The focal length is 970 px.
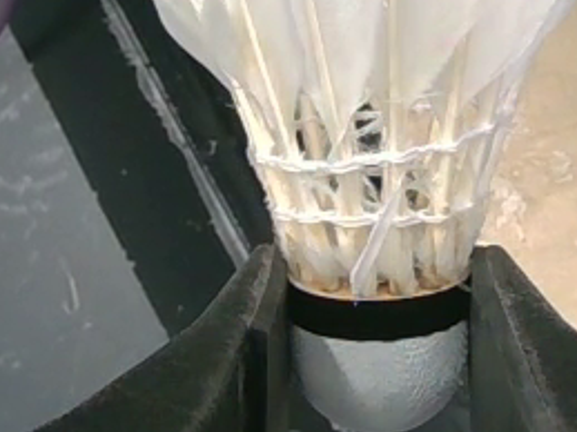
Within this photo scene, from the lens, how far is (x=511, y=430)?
8.1 centimetres

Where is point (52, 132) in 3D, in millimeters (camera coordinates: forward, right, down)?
(439, -103, -37)

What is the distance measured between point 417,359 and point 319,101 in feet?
0.129

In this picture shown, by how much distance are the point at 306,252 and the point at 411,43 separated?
0.032 m

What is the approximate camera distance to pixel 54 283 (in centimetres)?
44.2

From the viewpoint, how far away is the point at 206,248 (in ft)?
1.365

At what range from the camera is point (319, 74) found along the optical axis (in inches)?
4.64

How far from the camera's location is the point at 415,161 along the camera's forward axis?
0.396 feet

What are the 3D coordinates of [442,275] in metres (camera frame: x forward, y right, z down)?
(0.131, 0.021, 0.008)

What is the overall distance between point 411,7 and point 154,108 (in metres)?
0.318

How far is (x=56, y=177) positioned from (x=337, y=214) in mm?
332

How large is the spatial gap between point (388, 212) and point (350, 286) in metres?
0.012

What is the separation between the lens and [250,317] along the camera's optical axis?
11.0cm

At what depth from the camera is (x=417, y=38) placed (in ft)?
0.379

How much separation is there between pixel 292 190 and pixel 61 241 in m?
0.329

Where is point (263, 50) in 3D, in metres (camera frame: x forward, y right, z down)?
(0.119, -0.003, -0.020)

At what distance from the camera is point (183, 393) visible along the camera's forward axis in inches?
3.56

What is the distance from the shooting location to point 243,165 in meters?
0.410
